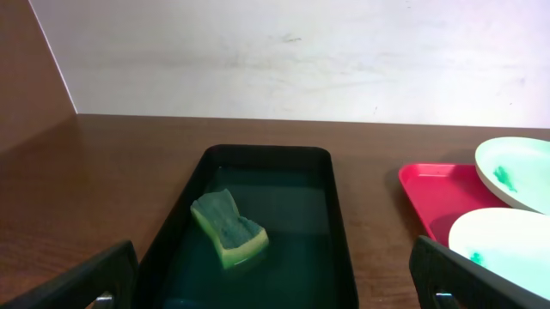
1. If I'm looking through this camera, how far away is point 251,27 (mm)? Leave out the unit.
535
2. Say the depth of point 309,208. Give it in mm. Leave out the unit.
367
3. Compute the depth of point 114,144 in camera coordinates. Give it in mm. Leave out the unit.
533
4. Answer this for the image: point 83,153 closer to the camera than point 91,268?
no
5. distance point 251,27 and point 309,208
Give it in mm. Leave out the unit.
369
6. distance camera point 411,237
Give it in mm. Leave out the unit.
324
